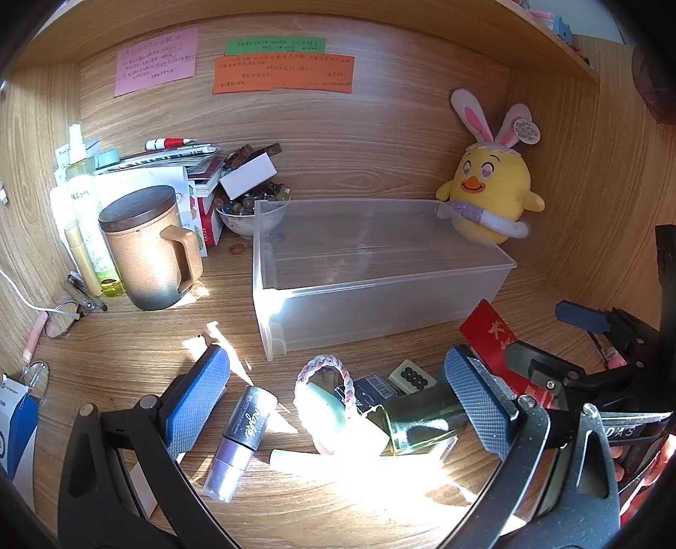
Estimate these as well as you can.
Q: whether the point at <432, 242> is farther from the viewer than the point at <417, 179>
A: No
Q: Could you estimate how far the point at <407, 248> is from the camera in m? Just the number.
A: 0.368
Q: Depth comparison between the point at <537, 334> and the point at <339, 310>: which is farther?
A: point at <537, 334>
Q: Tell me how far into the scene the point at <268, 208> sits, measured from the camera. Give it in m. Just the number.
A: 0.290
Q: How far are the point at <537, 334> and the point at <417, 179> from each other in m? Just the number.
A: 0.335
